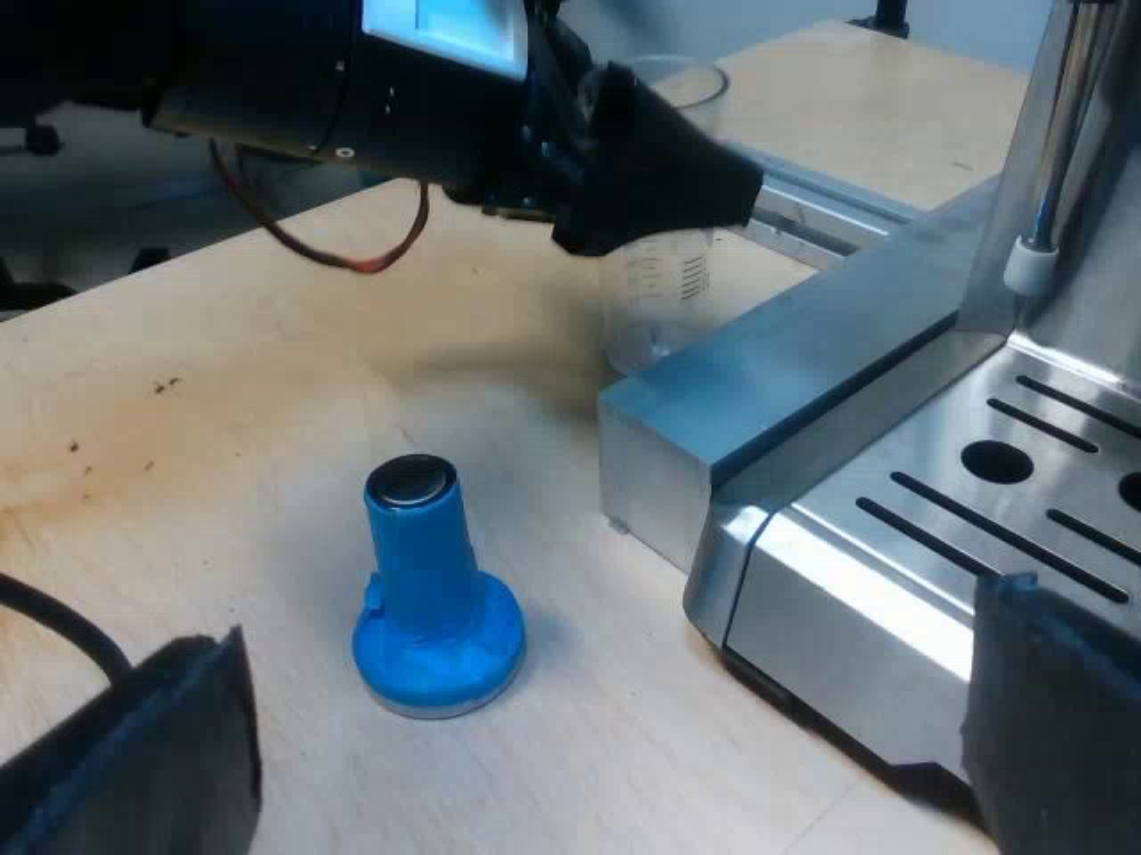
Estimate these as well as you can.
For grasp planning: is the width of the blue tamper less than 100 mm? yes
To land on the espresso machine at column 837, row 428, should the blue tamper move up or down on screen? up
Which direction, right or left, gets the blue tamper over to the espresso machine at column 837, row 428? right
